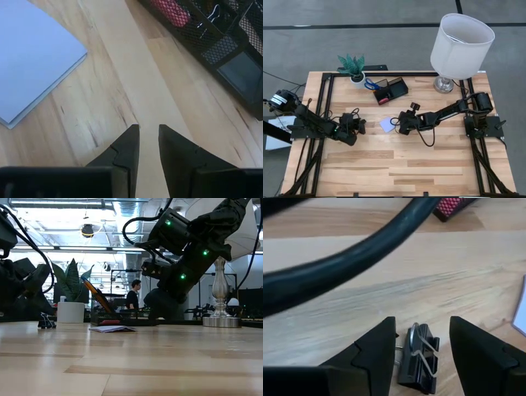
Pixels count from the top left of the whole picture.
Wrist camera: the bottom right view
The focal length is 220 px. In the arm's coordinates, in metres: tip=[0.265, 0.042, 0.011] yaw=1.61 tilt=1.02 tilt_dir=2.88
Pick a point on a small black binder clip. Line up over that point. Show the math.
Small black binder clip: at (417, 357)
Where the gripper would land: (415, 334)
Gap right in the picture ≈ 0.000 m
Gap up in the picture ≈ -0.013 m
Picture right, in the arm's axes = (cos(yaw), sin(yaw)) = (cos(1.61), sin(1.61)) = (-0.039, 0.999)
Picture up, in the arm's axes = (-sin(yaw), cos(yaw)) = (-0.999, -0.039)
Move = gap right × picture right + gap up × picture up = 0.000 × (-0.039, 0.999) + (-0.013) × (-0.999, -0.039) = (0.013, 0.001) m
Target = tip + move = (0.265, 0.042) + (0.013, 0.001) = (0.278, 0.043) m
Length of the move = √(0.013² + 0.001²) = 0.013 m
Lined up before moving (within 0.02 m)? 0.013 < 0.02, so yes
